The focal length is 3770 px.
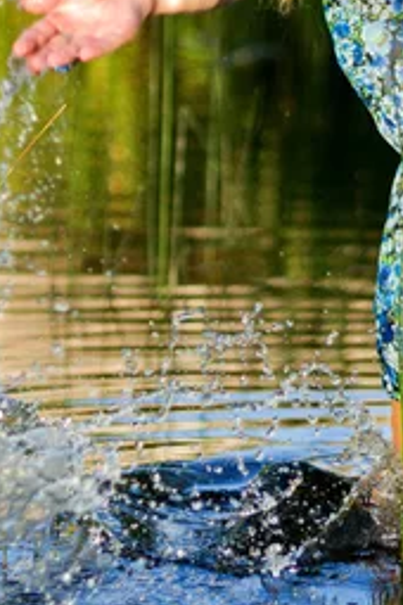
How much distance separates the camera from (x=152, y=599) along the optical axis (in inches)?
215

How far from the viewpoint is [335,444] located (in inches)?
272

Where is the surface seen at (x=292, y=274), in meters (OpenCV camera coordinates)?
(0.22, -0.07, 9.24)

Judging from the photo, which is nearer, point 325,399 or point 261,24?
point 325,399

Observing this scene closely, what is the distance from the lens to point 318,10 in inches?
738

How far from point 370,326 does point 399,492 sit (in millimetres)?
2615

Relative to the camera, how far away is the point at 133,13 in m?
4.16

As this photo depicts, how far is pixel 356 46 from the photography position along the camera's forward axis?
523cm

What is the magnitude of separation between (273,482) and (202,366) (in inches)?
45.0

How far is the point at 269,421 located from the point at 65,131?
5731 millimetres

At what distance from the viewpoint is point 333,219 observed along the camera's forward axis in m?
10.6

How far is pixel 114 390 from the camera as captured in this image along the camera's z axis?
7.24 m

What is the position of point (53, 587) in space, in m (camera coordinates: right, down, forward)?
(-0.21, 0.41, 5.45)

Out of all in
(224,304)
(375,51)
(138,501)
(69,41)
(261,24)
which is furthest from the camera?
(261,24)

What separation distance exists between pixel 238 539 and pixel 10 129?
616 centimetres

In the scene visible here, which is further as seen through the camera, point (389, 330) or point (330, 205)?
point (330, 205)

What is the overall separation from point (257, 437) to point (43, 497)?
1.47 meters

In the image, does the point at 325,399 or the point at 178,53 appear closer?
the point at 325,399

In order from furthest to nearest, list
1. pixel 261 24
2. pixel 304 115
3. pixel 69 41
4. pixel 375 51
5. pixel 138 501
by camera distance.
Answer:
pixel 261 24, pixel 304 115, pixel 138 501, pixel 375 51, pixel 69 41

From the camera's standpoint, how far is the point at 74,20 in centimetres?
411

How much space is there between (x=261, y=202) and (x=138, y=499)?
4.75 meters

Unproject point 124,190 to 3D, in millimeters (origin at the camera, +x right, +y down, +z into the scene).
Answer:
(-226, -326, 11050)

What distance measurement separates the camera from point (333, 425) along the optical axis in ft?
23.3
